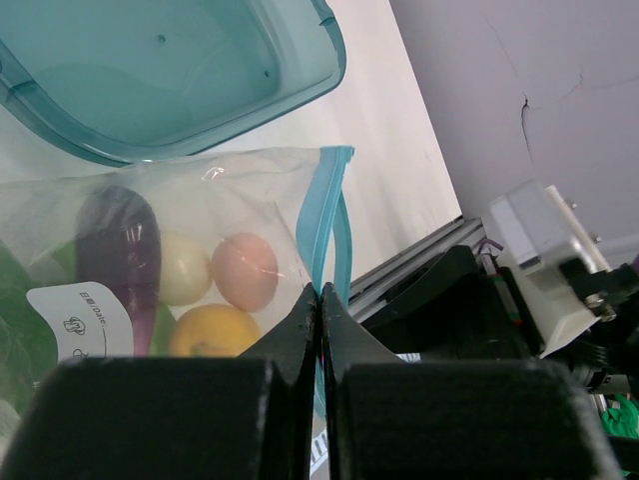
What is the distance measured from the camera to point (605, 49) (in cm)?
63.6

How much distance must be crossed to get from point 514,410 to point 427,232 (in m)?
0.678

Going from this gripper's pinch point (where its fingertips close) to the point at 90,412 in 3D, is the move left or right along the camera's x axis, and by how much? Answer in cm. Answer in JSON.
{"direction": "left", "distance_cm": 1.7}

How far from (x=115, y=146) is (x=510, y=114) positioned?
726mm

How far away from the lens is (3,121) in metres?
0.282

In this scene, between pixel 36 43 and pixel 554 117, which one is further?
pixel 554 117

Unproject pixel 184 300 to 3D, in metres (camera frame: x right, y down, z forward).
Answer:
(-0.093, 0.038, 0.262)

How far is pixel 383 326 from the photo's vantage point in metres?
0.238

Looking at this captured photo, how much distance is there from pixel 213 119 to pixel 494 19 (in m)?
0.607

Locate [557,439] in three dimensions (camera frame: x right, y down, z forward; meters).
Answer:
(0.018, 0.015, 0.030)

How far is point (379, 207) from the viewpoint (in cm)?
59.7

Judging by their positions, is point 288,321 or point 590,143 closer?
point 288,321

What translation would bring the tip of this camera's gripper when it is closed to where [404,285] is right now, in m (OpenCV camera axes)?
(0.126, 0.046, 0.443)

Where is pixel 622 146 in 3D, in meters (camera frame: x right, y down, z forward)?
(0.509, -0.164, 0.656)

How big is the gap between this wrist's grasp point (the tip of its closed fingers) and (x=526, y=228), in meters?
0.097

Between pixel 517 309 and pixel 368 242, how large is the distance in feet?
1.193

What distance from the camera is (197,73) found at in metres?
0.412

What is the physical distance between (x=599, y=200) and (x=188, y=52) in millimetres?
715

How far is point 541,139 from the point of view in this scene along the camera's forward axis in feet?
2.395

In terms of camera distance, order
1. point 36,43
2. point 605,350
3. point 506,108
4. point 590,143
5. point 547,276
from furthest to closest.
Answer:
point 506,108
point 590,143
point 36,43
point 605,350
point 547,276

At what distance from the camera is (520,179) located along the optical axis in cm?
77.4

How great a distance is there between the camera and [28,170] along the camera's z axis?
0.287m

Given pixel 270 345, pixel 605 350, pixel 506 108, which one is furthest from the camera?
pixel 506 108

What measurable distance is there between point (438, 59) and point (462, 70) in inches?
2.25

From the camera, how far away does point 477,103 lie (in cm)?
78.2

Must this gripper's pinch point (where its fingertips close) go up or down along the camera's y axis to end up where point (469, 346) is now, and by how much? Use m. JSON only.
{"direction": "down", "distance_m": 0.039}

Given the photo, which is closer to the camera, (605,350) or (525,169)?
(605,350)
